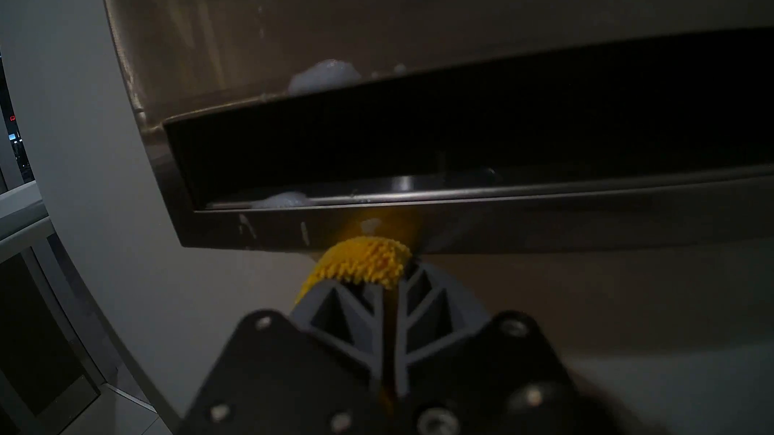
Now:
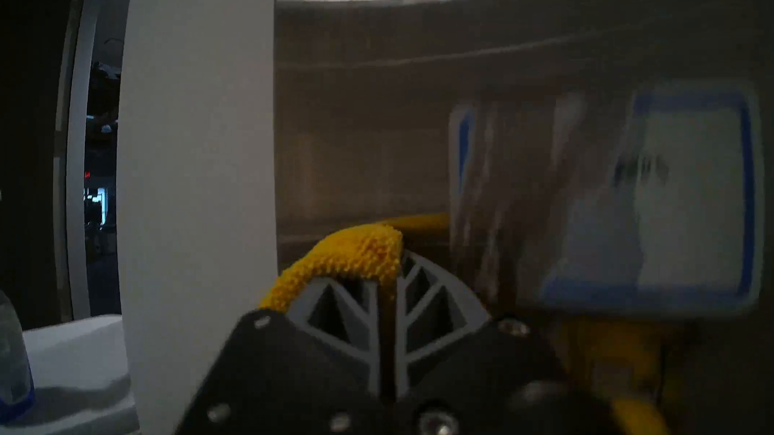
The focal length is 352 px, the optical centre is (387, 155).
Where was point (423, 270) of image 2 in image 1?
on the gripper
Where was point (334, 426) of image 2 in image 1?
on the gripper
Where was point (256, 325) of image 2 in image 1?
on the gripper
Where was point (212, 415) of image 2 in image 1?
on the gripper
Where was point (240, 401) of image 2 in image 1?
on the gripper
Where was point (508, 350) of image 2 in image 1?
on the gripper
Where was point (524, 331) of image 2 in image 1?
on the gripper
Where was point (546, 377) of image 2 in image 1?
on the gripper
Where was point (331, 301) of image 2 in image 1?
on the gripper
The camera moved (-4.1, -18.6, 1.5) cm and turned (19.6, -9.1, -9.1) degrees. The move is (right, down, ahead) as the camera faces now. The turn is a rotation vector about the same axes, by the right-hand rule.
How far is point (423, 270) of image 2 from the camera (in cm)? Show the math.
Same point in image 1: it moves with the camera, so can't triangulate
Depth by eye ≈ 10.1 cm
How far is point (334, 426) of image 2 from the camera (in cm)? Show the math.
Same point in image 1: it moves with the camera, so can't triangulate
Depth by eye ≈ 4.8 cm
